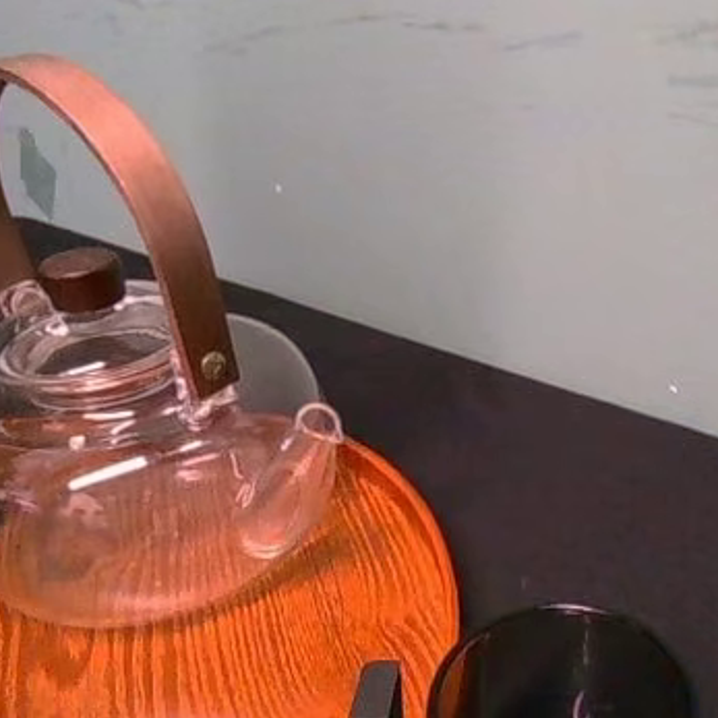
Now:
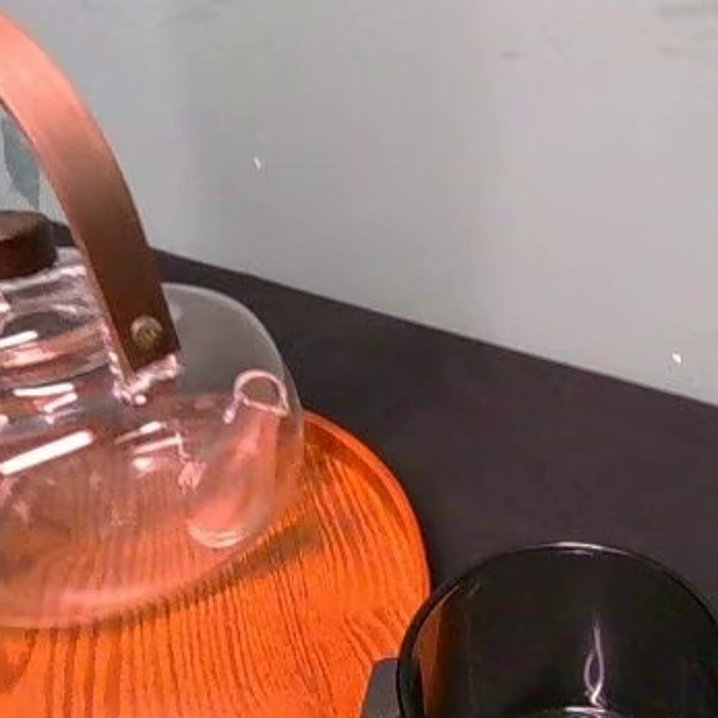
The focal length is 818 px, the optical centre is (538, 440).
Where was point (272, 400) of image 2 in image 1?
[327, 430]
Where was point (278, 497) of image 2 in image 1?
[316, 514]
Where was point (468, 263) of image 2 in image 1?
[481, 293]
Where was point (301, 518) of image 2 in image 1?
[331, 531]
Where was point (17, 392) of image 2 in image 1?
[86, 415]
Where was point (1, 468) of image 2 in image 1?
[70, 484]
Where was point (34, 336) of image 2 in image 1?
[102, 365]
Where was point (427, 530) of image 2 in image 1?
[448, 545]
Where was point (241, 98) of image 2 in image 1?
[267, 127]
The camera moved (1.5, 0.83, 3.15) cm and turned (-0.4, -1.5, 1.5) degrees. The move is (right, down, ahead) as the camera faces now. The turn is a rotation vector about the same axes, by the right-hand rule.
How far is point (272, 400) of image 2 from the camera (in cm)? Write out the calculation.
Match in image 1: (327, 430)
Lens distortion: small
Without the rotation = (327, 430) rotated by (0.4, 1.5, -1.5) degrees = (349, 430)
Parallax in x = 349 − 272 = 77 px
Pixels from centre = 349 − 538 = -189 px
Depth = (focal length × move right − pixels from centre × move ahead) / parallax = (818 × 1.5 − (-189) × 3.15) / 77 = (1227 − (-595.35)) / 77 = 1822.35 / 77 = 23.7 cm
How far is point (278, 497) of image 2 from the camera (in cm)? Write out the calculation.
Match in image 1: (316, 514)
Lens distortion: small
Without the rotation = (316, 514) rotated by (0.4, 1.5, -1.5) degrees = (341, 513)
Parallax in x = 341 − 278 = 63 px
Pixels from centre = 341 − 538 = -197 px
Depth = (focal length × move right − pixels from centre × move ahead) / parallax = (818 × 1.5 − (-197) × 3.15) / 63 = (1227 − (-620.55)) / 63 = 1847.55 / 63 = 29.3 cm
